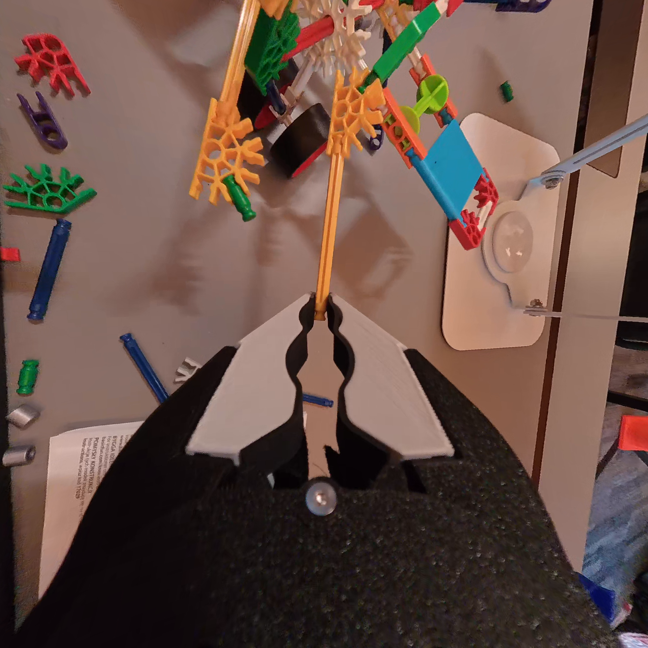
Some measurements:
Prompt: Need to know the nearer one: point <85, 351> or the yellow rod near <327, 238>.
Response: The yellow rod near <327, 238>

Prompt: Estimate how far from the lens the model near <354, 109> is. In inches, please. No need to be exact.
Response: 5 in

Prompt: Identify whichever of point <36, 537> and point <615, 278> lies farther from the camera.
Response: Point <615, 278>

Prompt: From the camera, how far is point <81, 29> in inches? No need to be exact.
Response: 6 in

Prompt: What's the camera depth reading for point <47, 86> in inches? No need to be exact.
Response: 6 in

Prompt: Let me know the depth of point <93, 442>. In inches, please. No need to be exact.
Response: 6 in

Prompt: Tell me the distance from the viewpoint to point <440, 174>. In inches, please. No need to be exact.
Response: 6 in

